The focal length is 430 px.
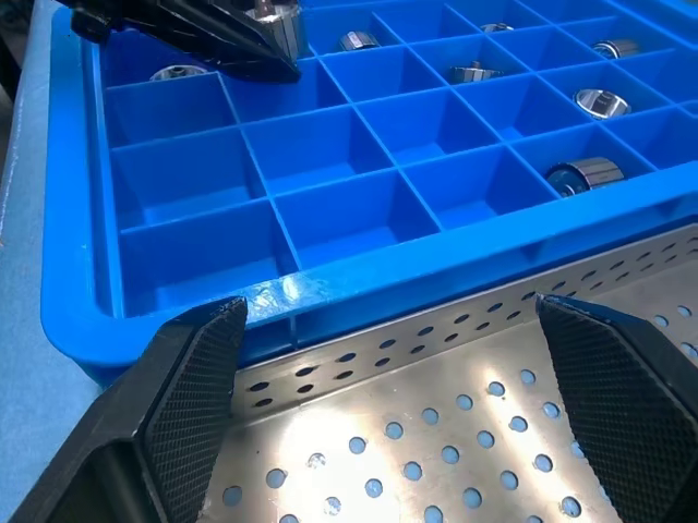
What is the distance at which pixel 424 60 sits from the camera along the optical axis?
10.21 inches

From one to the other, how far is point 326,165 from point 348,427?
0.435ft

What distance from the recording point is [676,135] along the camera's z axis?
0.221m

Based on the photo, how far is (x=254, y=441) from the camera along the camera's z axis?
0.154 m

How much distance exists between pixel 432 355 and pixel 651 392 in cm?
11.5

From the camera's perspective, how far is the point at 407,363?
175mm

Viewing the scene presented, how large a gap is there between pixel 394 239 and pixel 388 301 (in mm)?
68

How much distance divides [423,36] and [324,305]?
25.7 cm

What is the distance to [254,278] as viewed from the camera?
0.185 meters

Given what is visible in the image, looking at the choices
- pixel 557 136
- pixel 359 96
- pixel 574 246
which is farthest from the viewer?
pixel 359 96

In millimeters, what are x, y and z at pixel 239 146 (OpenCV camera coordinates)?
(-47, -52, 198)

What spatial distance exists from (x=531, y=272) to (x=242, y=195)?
0.137m

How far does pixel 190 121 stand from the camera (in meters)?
0.229

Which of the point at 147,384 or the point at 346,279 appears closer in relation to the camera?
the point at 147,384

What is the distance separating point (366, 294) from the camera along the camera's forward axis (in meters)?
0.124

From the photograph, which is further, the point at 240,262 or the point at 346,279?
the point at 240,262

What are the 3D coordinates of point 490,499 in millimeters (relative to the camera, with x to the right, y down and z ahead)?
(52, 85, 149)

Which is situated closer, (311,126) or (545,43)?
(311,126)

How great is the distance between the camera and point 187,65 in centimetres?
24.5

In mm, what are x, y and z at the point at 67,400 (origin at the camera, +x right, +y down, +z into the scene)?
(-102, 52, 157)

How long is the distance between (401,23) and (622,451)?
0.974 ft

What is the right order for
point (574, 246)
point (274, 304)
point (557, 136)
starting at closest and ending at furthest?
point (274, 304), point (574, 246), point (557, 136)

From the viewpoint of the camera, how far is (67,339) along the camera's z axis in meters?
0.104
